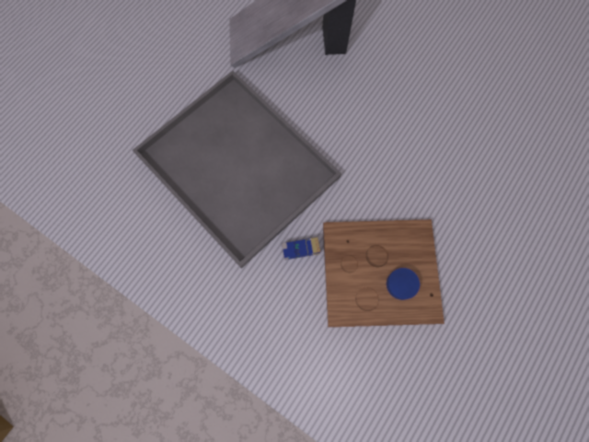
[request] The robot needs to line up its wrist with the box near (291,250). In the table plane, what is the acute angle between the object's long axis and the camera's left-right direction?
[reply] 10 deg
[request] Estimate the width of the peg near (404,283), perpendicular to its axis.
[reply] 4.6 centimeters
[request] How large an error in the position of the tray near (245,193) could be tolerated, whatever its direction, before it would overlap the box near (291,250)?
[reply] 1.7 centimeters
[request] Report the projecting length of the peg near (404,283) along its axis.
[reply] 1.6 centimeters
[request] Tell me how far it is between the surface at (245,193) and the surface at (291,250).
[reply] 12.4 centimeters
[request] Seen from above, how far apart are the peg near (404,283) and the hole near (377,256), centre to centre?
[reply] 5.6 centimeters
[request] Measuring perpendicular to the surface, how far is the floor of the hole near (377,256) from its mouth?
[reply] 0.9 centimeters
